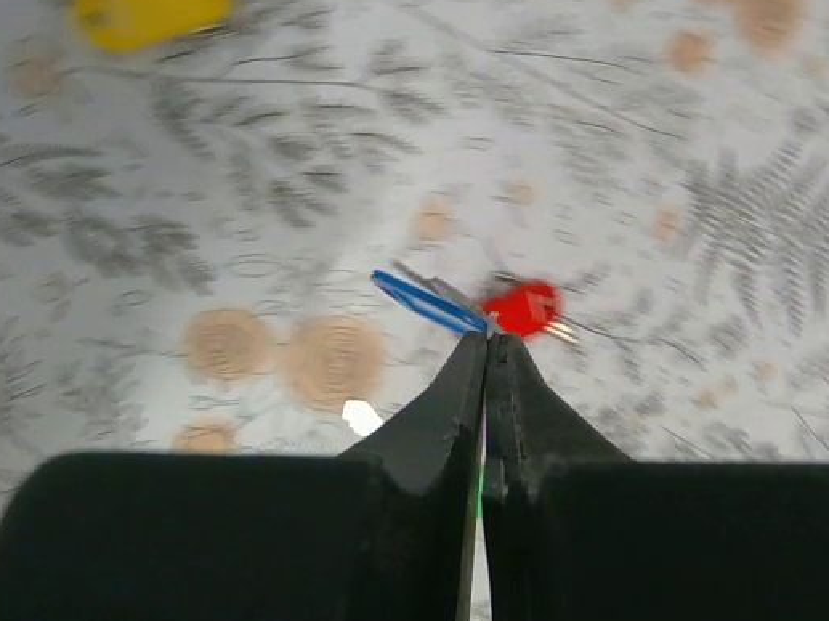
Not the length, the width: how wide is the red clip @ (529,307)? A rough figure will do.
2 centimetres
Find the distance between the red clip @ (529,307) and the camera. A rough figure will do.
27 centimetres
